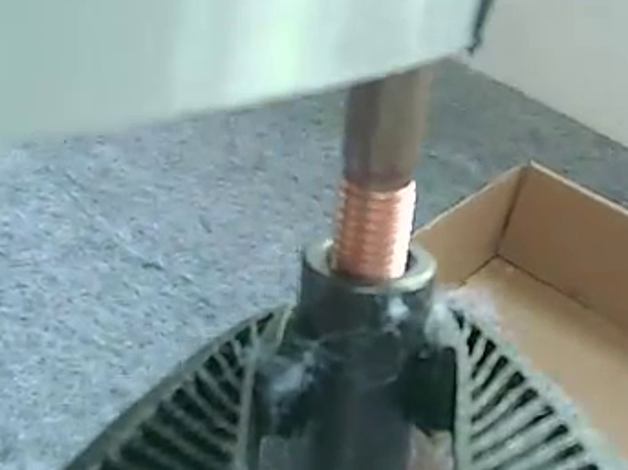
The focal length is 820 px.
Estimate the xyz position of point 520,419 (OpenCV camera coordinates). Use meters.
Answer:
(0.024, 0.022, 0.096)

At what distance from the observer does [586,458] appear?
89mm

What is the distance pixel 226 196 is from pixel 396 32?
31.9 centimetres

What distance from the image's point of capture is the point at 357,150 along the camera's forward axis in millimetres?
103

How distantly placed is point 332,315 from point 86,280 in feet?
0.79

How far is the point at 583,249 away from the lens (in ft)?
1.13

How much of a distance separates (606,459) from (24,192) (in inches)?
12.93

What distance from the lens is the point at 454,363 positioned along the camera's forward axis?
0.11 meters

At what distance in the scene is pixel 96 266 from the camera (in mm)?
341

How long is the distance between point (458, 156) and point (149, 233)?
182 millimetres

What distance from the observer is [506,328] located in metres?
0.34

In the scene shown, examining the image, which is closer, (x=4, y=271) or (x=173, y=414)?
(x=173, y=414)

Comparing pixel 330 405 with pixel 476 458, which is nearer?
pixel 476 458

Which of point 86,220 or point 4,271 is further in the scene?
point 86,220

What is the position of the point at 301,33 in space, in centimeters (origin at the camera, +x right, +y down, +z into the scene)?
(-0.1, -1.6, 6.6)

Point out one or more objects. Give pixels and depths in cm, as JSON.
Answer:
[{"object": "dark sleeve", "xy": [356, 394], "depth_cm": 11.1}]

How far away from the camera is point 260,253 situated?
361mm

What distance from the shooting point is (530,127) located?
49.6 cm
